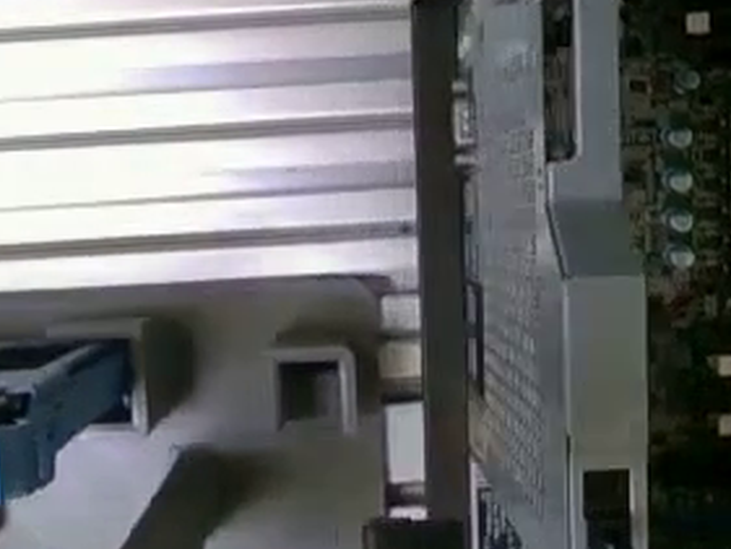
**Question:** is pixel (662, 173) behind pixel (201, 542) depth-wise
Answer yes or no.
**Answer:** Yes

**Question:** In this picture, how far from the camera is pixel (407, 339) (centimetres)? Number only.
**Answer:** 38.1

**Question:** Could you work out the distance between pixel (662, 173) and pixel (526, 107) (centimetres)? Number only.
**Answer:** 13.3

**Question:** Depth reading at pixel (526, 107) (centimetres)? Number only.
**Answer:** 24.2

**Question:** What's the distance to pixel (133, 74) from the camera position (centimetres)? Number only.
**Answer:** 37.2

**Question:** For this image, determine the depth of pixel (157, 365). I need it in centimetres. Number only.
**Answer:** 35.3

